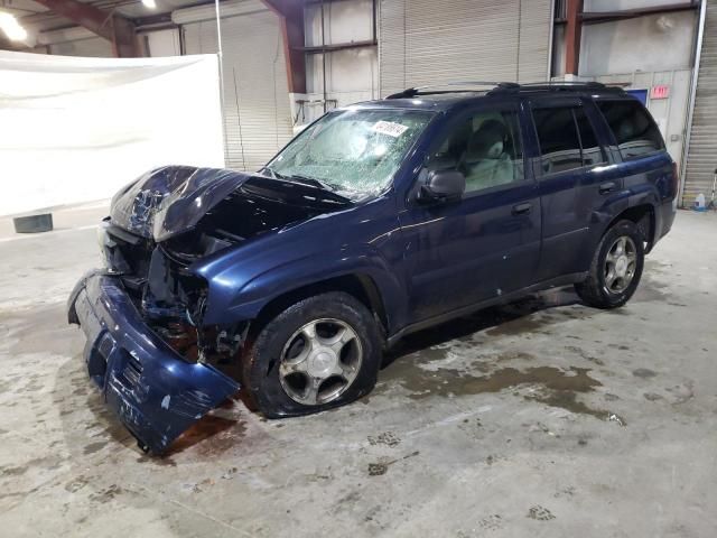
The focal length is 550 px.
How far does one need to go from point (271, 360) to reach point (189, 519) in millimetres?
773

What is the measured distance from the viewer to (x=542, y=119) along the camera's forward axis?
3566mm

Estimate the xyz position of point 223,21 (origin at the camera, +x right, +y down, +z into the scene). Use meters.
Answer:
(-3.38, -6.19, 13.84)

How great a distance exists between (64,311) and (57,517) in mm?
2943

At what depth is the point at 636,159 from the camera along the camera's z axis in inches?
164

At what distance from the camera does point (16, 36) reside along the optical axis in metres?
14.7

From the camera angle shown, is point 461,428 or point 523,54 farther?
point 523,54

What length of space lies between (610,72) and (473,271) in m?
8.33

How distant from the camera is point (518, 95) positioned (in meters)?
3.51

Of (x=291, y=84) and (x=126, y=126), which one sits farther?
(x=291, y=84)

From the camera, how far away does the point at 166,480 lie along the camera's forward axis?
91.5 inches

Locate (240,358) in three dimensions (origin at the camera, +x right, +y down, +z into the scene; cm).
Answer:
(-59, 44, 275)

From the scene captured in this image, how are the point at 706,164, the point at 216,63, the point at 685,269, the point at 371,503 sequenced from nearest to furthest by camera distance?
the point at 371,503 → the point at 685,269 → the point at 216,63 → the point at 706,164

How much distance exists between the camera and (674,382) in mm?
3135

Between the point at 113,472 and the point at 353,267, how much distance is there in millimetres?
1394

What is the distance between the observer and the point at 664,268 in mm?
5688

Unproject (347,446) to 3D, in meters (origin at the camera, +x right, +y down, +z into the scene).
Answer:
(-0.05, 0.82, 2.54)

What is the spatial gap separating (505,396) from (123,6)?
15432 millimetres

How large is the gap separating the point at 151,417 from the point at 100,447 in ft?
1.54

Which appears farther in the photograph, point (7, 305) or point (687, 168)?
point (687, 168)

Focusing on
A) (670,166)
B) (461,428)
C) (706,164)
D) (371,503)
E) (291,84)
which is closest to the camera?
(371,503)

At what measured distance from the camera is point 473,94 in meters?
3.46

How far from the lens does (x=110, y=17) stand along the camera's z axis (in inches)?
590
